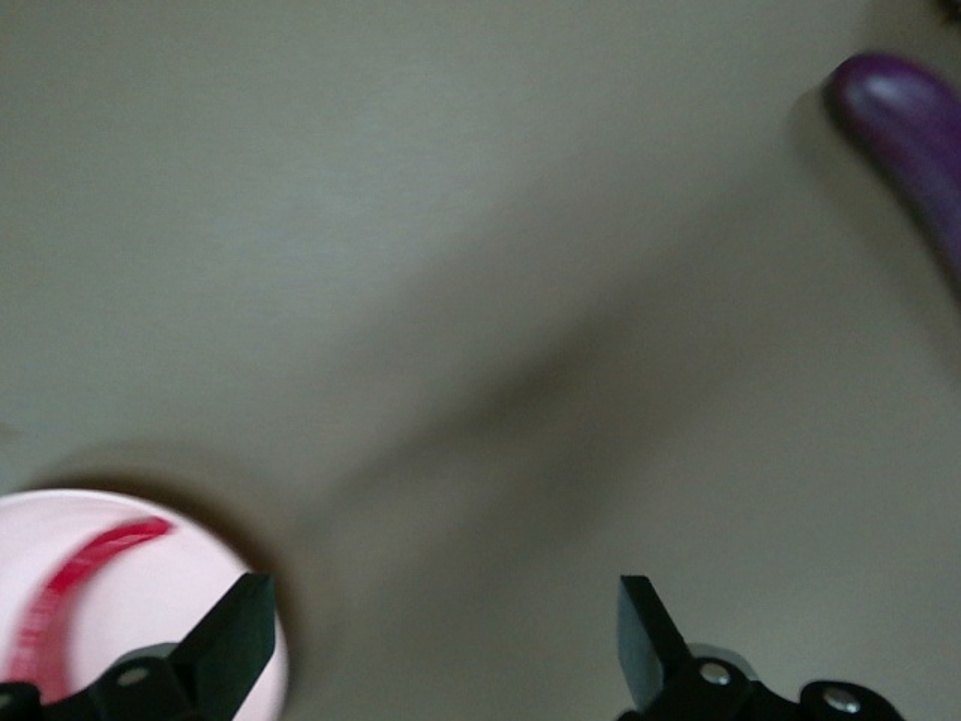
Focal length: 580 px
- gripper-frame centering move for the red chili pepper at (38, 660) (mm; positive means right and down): (-232, 109)
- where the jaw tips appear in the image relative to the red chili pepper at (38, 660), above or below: above
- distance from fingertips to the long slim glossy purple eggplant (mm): 289
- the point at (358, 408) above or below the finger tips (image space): above
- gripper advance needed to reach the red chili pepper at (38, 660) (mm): 140
